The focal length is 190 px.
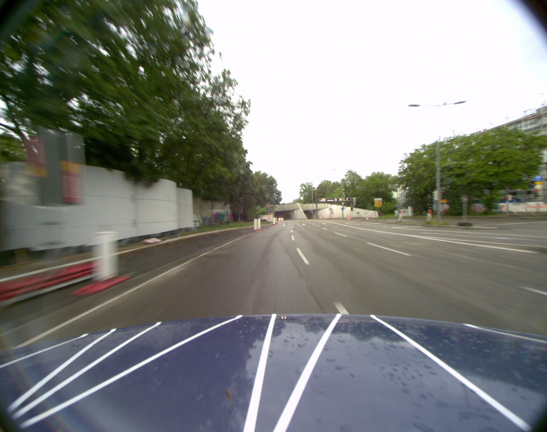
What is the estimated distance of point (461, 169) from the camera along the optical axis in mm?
31060

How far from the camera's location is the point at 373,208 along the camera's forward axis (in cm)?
5499

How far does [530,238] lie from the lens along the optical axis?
988 cm

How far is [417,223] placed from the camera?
72.3 feet

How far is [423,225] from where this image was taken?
18.6m

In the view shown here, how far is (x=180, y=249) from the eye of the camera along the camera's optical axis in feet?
32.6

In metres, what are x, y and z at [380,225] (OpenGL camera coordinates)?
(11.89, -0.84, -21.65)

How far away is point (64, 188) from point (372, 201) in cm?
6227

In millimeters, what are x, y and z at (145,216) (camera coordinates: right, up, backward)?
(-8272, 113, -12264)

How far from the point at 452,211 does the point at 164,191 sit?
4382 cm

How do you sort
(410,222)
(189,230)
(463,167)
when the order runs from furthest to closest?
(463,167) → (410,222) → (189,230)

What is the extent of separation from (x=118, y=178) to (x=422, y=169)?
43107mm

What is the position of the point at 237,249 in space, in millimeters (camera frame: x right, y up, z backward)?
(-1824, -1579, -9552)

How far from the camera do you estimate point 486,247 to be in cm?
776

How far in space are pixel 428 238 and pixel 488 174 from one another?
108 ft

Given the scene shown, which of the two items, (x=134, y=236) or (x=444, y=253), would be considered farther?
(x=134, y=236)

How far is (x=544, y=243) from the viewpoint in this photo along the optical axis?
8.26 meters

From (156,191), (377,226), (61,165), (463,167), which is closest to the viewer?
(61,165)

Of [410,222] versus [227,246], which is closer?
[227,246]

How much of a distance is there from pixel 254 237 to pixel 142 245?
7130mm

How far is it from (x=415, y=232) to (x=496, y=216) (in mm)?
28138

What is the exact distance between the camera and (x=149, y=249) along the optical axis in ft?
32.9

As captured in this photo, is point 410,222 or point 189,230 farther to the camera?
point 410,222
